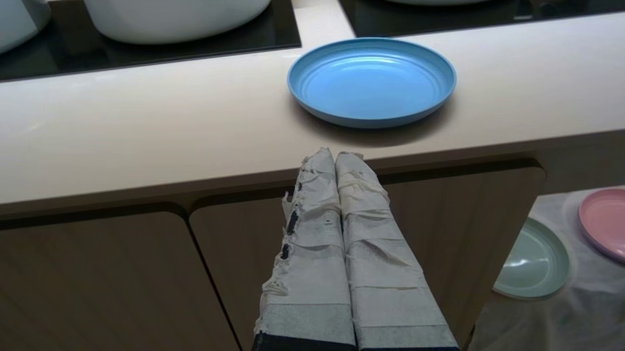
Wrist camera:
(1) Estimate depth: the surface at (x=156, y=334). Measure in inches. Roughly is fine.
Solution: Approximately 22 in.
(2) Is the surface at (x=192, y=149) at a shallower depth than the surface at (x=587, y=321)?
Solution: yes
(3) Tell me how far it is between the surface at (x=400, y=172) and the surface at (x=533, y=259). Measure in inches. Roughly is fine.
Solution: The distance is about 20 in.
(4) What's the depth to the surface at (x=66, y=305), in inches? Roughly is fine.
Solution: The camera is 20 in from the surface at (x=66, y=305).
(5) Which is the more faraway one, the surface at (x=533, y=259) or the surface at (x=400, y=172)?
Solution: It's the surface at (x=533, y=259).
(6) Please report the distance between the lens and the surface at (x=230, y=49). Measure in inches. Roughly is fine.
Solution: It's about 24 in away.
(7) Compute the norm of the vector from the surface at (x=156, y=334) to the surface at (x=587, y=321). Measure in inches. Roughly is fine.
Solution: Around 30 in, point to point.
